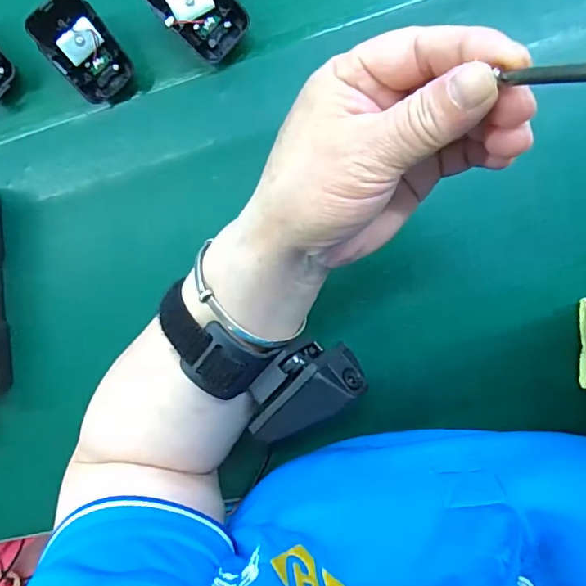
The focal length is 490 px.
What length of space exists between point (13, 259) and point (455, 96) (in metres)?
0.339

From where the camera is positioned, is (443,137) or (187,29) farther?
(187,29)

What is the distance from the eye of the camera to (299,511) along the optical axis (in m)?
0.238

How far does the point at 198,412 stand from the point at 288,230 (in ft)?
0.392

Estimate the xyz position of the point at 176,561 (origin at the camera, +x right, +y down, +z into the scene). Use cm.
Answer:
(-5.1, 11.7, 21.9)

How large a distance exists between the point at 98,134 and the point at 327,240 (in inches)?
9.39

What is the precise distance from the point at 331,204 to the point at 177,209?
0.656 feet

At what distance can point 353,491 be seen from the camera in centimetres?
24.6

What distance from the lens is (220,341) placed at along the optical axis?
233mm

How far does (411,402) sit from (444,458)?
89mm

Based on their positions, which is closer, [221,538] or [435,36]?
[435,36]

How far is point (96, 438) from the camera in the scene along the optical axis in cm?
28.3

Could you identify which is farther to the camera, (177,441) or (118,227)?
(118,227)

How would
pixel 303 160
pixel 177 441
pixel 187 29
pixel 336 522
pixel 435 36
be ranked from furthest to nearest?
1. pixel 187 29
2. pixel 177 441
3. pixel 336 522
4. pixel 303 160
5. pixel 435 36

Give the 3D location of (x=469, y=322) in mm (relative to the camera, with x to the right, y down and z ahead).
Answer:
(118, 20, 337)

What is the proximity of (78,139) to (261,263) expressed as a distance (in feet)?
0.734

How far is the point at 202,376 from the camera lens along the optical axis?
24.2 cm

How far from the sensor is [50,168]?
356mm

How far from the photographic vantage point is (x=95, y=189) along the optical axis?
0.352 meters

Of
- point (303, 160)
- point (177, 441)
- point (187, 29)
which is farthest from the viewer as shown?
point (187, 29)

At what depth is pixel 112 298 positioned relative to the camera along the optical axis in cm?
36.5

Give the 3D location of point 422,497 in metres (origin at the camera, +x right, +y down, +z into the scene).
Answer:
(0.061, 0.095, 0.238)

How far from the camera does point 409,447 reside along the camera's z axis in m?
0.264
